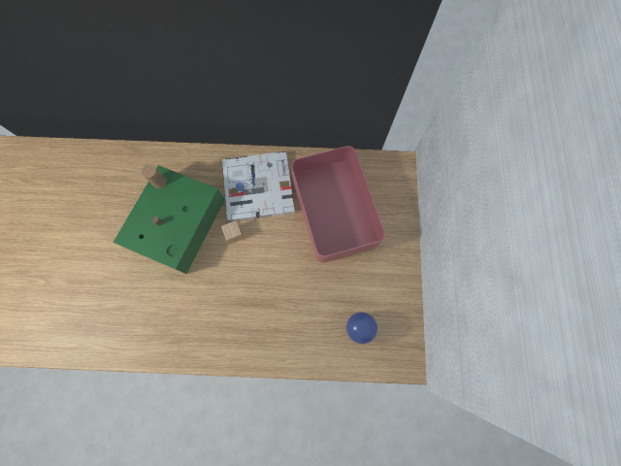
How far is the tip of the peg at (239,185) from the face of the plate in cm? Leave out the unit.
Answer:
0.8
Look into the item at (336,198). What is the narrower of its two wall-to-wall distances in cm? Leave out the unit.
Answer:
15.2
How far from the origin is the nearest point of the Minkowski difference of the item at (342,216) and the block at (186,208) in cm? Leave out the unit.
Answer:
17.4
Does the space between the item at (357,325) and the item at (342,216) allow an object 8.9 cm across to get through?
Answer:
yes
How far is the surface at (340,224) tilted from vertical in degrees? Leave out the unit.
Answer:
90
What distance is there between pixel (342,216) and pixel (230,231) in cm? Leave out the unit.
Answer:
26.7
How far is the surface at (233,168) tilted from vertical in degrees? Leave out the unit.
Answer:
90
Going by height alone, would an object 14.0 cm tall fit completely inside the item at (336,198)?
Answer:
no
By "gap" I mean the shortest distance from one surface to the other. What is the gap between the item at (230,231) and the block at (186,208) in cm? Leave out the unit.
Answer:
3.5
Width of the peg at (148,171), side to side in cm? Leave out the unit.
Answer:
3.1
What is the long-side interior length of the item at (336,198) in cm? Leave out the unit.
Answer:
23.7
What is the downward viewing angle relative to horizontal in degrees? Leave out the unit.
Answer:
74
